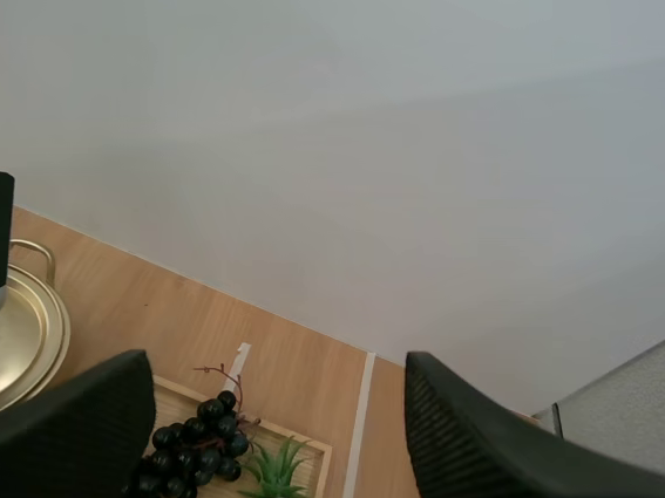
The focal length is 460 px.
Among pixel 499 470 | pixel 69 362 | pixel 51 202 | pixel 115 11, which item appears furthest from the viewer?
pixel 51 202

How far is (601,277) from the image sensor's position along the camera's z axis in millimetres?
458

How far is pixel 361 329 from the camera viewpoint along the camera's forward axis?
0.594 metres

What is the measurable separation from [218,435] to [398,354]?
267 millimetres

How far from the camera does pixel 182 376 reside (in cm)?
51.2

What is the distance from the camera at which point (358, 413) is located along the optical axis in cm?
56.0

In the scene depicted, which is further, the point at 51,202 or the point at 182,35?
the point at 51,202

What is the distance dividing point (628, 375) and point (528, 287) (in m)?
0.187

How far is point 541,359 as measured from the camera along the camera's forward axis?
56.6cm

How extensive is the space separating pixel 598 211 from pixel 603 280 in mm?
93

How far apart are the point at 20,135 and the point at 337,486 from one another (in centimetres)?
51.4

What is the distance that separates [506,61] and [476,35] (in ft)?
0.098

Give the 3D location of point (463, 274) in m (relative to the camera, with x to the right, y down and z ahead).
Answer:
(0.141, 0.028, 0.491)

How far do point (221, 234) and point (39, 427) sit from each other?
1.513 ft

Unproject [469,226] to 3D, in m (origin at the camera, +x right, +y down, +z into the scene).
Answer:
(0.134, -0.022, 0.444)

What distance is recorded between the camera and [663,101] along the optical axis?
332mm

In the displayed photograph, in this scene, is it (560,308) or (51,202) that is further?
(51,202)

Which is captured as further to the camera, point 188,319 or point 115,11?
point 188,319

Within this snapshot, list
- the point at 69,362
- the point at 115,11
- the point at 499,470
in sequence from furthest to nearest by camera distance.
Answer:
1. the point at 69,362
2. the point at 115,11
3. the point at 499,470

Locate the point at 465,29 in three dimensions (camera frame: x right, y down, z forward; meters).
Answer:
(0.095, -0.158, 0.324)

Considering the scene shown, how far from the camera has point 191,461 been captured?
1.355 feet

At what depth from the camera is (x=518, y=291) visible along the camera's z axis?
0.492 meters

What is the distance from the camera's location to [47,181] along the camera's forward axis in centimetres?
52.5
